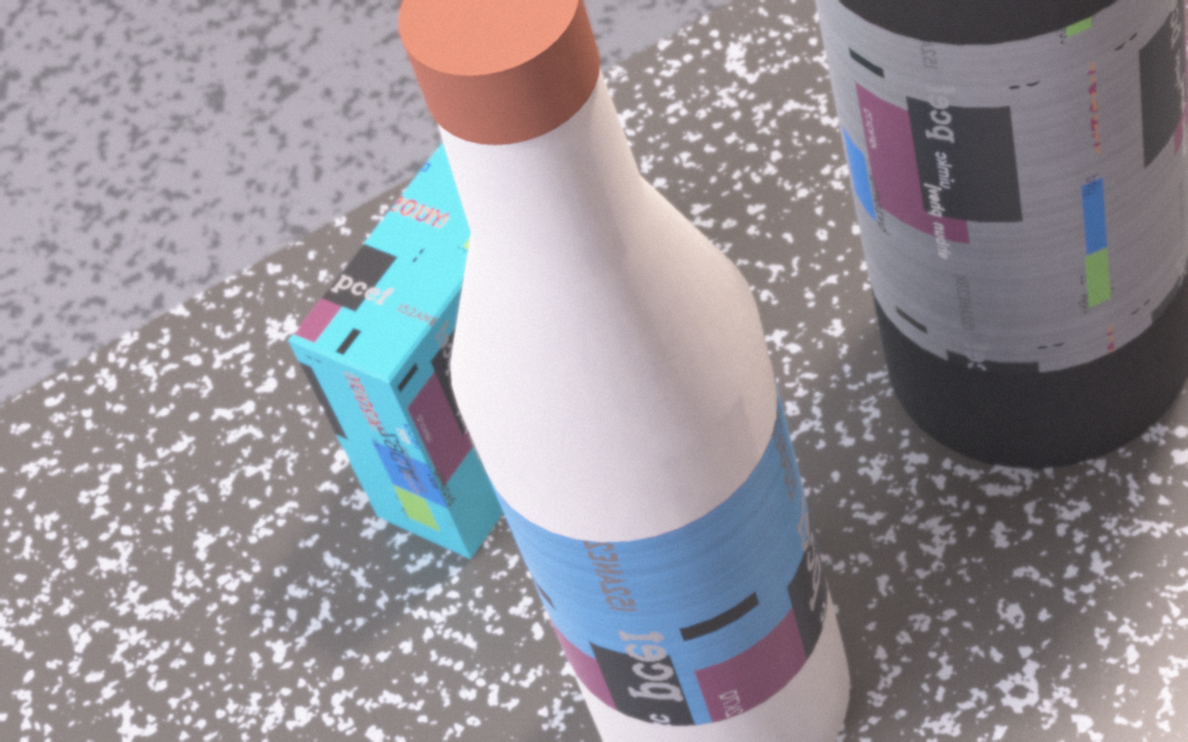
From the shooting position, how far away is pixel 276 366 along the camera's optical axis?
2.217 ft

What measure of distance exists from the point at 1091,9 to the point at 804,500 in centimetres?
11.6

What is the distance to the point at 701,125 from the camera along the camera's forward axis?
69.5 centimetres

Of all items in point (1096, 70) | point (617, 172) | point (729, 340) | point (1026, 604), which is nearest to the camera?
point (617, 172)

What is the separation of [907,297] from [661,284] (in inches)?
5.44

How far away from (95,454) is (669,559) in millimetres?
235

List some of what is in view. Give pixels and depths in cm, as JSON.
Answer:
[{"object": "bottle", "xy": [623, 399], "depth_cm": 45.5}]

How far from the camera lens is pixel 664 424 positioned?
46.0 cm

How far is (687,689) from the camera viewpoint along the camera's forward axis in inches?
20.80

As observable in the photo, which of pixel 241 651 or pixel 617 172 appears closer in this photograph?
pixel 617 172

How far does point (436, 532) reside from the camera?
62.4 centimetres

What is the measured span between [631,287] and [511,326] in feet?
0.075

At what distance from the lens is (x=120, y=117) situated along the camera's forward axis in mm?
2057

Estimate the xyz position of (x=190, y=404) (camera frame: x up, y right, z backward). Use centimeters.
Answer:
(-0.9, -10.8, -67.4)

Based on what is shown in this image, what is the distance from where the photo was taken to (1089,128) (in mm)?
513

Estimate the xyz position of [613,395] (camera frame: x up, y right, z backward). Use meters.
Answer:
(-0.004, 0.003, -0.454)

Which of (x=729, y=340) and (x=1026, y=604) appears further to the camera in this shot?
(x=1026, y=604)

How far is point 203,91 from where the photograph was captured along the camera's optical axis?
2055 mm
